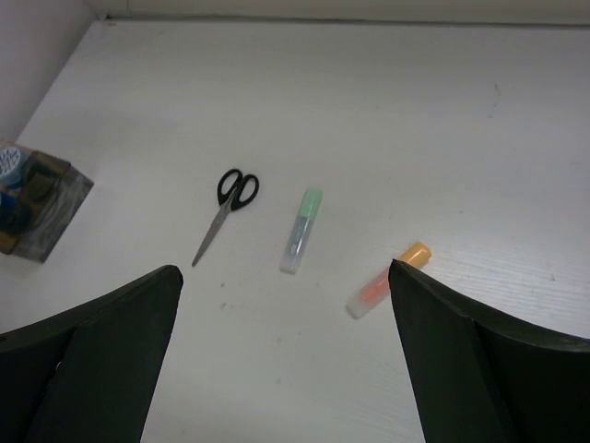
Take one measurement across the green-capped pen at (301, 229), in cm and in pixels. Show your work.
Actual size ≈ 12.2 cm
Edges: (287, 272), (316, 188)
Size in pixels = √((316 − 287)² + (272 − 188)²) = 89 px
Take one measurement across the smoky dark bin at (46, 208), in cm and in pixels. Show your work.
Actual size ≈ 16.3 cm
Edges: (17, 256), (49, 155)
Size in pixels = √((49 − 17)² + (256 − 155)²) = 106 px
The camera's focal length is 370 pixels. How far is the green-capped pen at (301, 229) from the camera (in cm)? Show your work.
Depth = focal length × actual size / size in pixels = 370 × 12.2 / 89 = 50.7 cm
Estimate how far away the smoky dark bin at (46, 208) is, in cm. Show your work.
Depth = focal length × actual size / size in pixels = 370 × 16.3 / 106 = 56.9 cm
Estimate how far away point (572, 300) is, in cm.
39.4
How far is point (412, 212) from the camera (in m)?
0.472
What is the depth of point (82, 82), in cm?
72.9
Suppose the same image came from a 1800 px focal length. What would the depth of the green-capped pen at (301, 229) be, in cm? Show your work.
Depth = focal length × actual size / size in pixels = 1800 × 12.2 / 89 = 246.7 cm
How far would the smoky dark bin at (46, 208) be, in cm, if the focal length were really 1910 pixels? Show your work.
Depth = focal length × actual size / size in pixels = 1910 × 16.3 / 106 = 293.7 cm
